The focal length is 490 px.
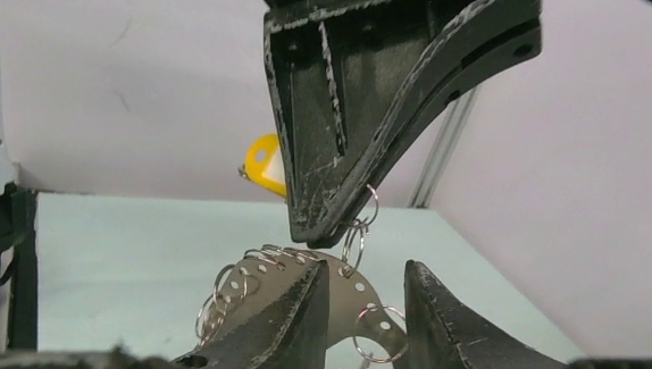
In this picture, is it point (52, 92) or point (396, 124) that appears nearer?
point (396, 124)

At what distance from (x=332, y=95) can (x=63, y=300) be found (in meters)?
0.465

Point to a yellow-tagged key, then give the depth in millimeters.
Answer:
(265, 164), 199 millimeters

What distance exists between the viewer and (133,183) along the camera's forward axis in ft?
2.622

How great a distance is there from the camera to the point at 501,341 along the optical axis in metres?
0.082

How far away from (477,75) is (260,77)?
639 millimetres

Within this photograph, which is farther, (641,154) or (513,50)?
(641,154)

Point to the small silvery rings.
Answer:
(365,215)

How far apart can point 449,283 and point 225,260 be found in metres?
0.358

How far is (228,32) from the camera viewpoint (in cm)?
73.9

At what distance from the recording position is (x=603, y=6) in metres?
0.734

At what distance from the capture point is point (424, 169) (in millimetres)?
1035

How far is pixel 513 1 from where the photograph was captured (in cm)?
15.9

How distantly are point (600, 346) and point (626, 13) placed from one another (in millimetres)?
503

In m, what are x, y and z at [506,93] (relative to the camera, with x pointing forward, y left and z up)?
(0.888, -0.334, 0.168)

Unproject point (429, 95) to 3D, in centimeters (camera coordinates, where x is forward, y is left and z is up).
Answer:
(18.0, -3.9, 3.3)

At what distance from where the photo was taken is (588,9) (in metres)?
0.754

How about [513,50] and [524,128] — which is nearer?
[513,50]

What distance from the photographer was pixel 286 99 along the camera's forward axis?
0.615 ft
